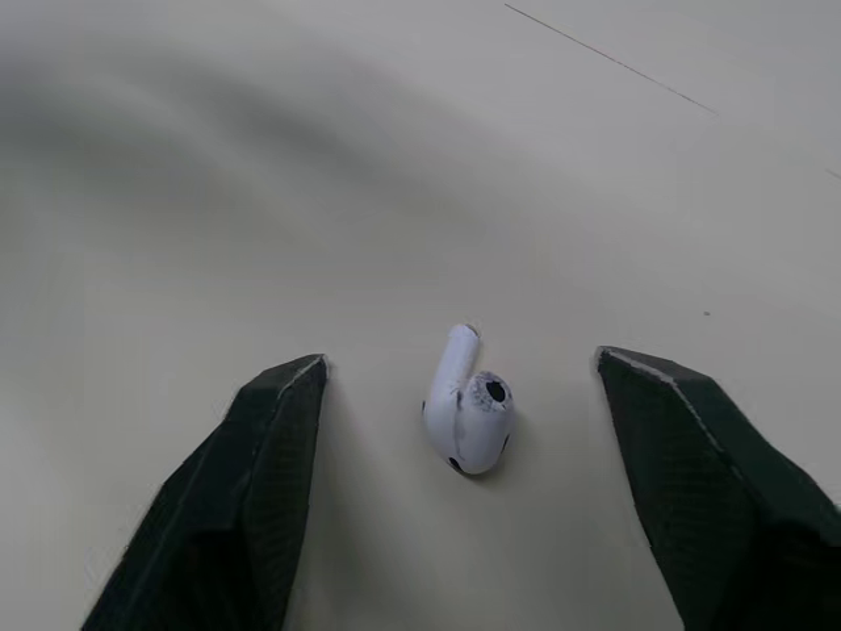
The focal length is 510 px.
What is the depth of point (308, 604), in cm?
8.1
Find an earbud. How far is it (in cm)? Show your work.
Location: (468, 417)
Opposite edges: (432, 387), (512, 415)
Apparent size = sqrt((512 - 432)**2 + (415 - 387)**2) = 85 px
Physical size ~ 1.6 cm
Depth = focal length * physical size / apparent size = 510 * 1.6 / 85 = 9.6 cm
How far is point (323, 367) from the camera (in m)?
0.10
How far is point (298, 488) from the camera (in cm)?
7.6
